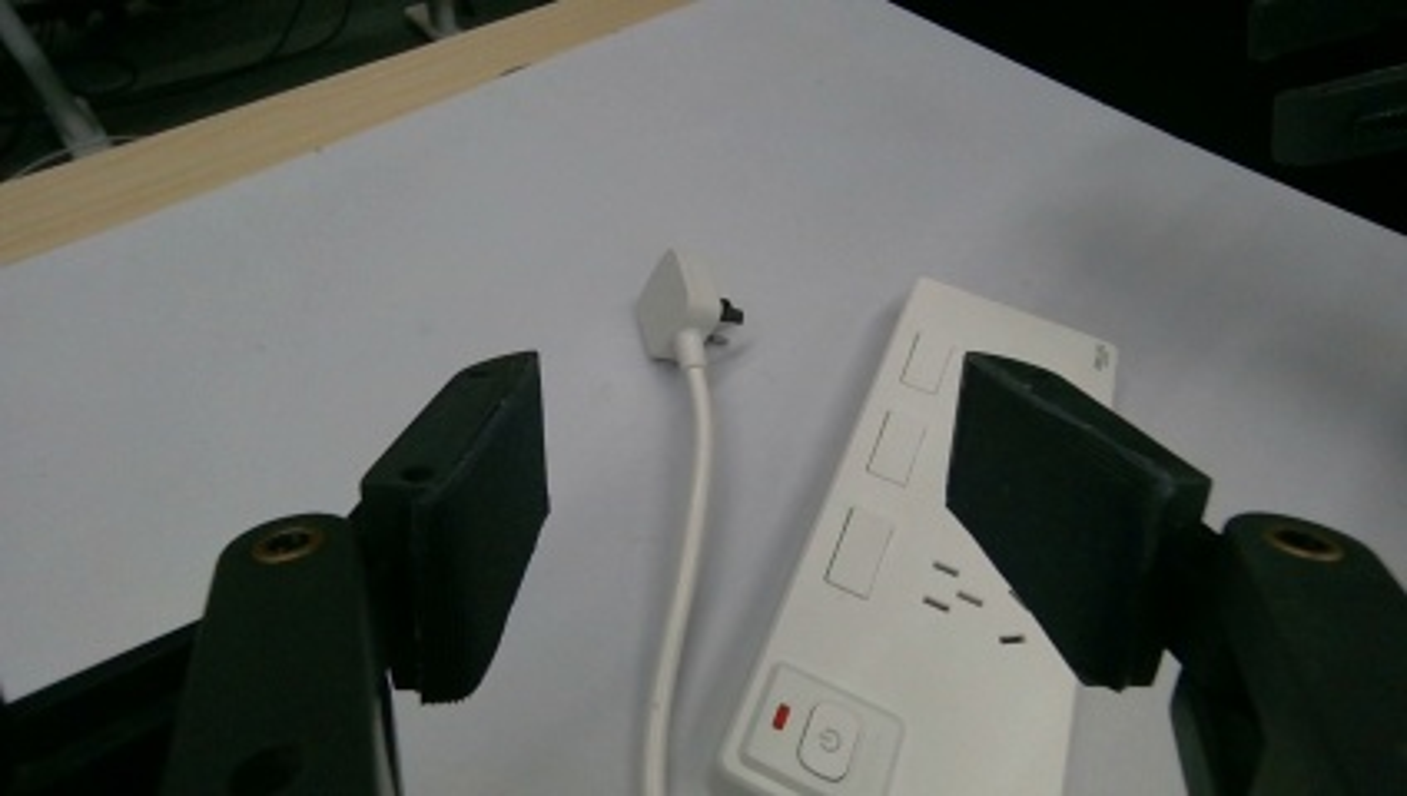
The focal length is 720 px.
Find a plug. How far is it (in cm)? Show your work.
Position in the image: (681, 306)
Edges: (646, 346), (712, 281)
Size in the image = sqrt((712 - 646)^2 + (346 - 281)^2) = 93 px
Real size ≈ 3.8 cm
Depth = focal length * real size / size in the image = 720 * 3.8 / 93 = 29.4 cm
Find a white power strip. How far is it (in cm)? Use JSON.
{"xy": [910, 688], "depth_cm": 20.1}
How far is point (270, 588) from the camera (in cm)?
6.6
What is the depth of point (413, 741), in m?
0.202
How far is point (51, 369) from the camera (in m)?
0.266
